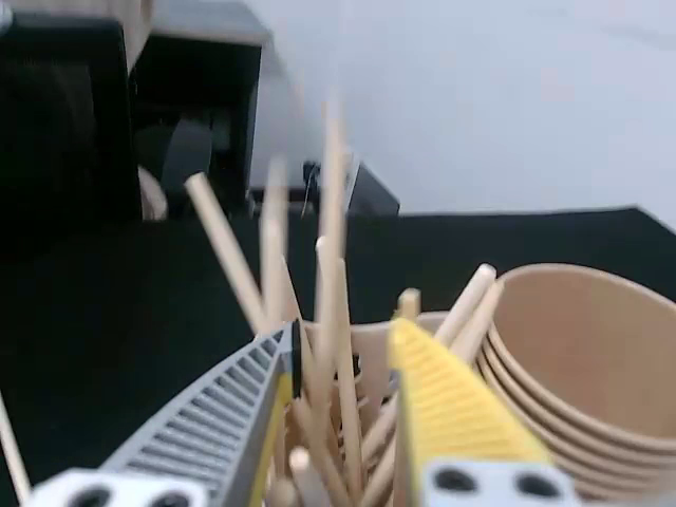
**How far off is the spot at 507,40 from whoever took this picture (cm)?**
Roughly 89.5 cm from the viewpoint.

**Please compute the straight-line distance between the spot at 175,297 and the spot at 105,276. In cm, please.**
approx 6.8 cm

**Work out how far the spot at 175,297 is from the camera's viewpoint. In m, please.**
0.414 m or so.

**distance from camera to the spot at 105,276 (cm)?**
42.3 cm.

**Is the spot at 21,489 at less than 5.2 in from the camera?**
Nope

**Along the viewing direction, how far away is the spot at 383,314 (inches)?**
Looks like 17.5 in.

